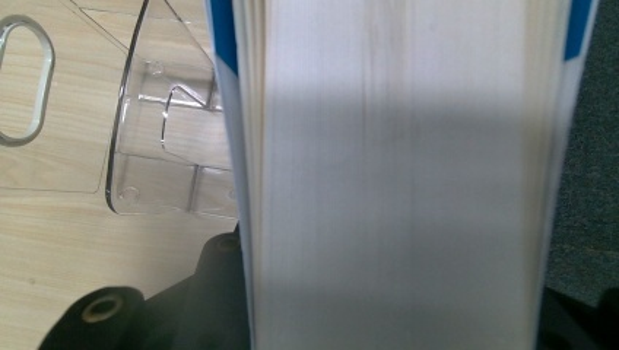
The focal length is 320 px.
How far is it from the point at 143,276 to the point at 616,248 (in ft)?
3.882

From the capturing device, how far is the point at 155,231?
0.978ft

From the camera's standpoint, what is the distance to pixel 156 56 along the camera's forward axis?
312 millimetres

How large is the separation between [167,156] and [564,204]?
41.96 inches

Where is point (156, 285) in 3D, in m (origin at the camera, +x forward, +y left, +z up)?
(0.294, 0.142, -0.103)

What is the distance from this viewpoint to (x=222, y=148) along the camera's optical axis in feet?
0.990

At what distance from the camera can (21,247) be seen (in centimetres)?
30.3

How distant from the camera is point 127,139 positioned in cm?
30.6

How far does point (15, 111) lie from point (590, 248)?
1264 mm

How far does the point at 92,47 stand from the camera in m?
0.315

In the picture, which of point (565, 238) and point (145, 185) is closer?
point (145, 185)

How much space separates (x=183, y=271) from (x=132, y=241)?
0.057 metres

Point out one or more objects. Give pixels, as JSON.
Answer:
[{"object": "clear rack", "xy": [156, 146]}]

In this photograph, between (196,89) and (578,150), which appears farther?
(578,150)

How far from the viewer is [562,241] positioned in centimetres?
90.0

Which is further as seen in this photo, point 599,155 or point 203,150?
point 599,155

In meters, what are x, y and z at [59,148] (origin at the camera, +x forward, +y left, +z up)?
(0.309, 0.245, 0.026)

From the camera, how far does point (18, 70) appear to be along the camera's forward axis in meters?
0.318
